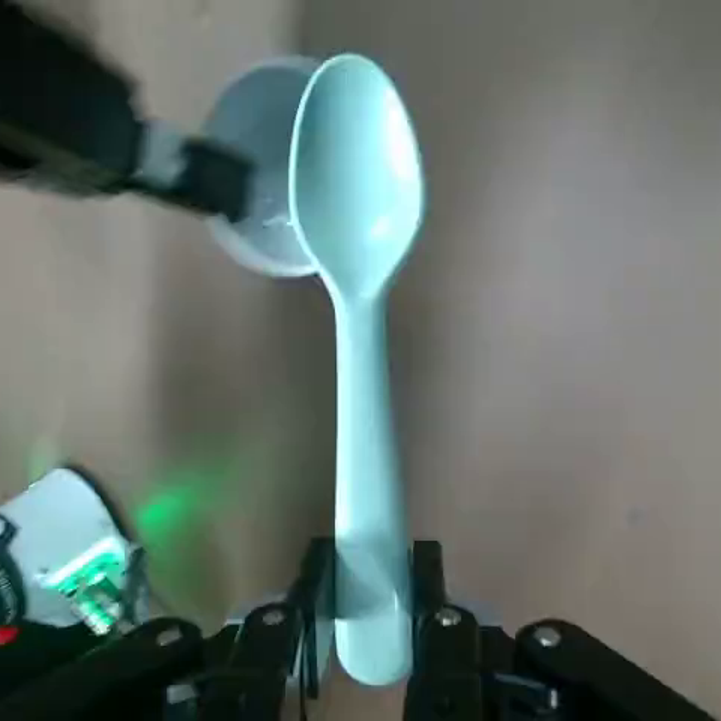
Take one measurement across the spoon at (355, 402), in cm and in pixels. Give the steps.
Physical span ≈ 16.5 cm
Opposite edges: (355, 56), (355, 679)
Apparent span = 679 − 56 = 623 px
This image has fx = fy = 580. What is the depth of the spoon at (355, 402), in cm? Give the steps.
Distance from the camera = focal length × physical span ÷ apparent span = 580 × 16.5 ÷ 623 = 15.4 cm
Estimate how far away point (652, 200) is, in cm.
30.8
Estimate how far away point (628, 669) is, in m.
0.093
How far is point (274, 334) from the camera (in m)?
0.481
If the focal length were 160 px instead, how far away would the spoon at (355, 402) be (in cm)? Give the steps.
Distance from the camera = focal length × physical span ÷ apparent span = 160 × 16.5 ÷ 623 = 4.2 cm
